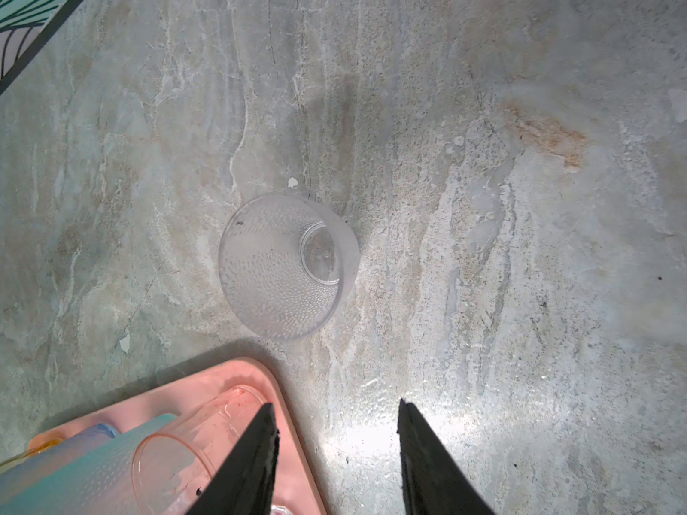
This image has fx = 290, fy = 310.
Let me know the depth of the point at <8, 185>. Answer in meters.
0.326

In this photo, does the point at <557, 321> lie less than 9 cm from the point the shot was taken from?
no

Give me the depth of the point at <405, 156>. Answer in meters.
0.206

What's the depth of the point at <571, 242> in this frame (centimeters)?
18.4

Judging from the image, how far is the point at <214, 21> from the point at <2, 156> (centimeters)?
31.8

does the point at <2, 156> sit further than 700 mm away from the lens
no

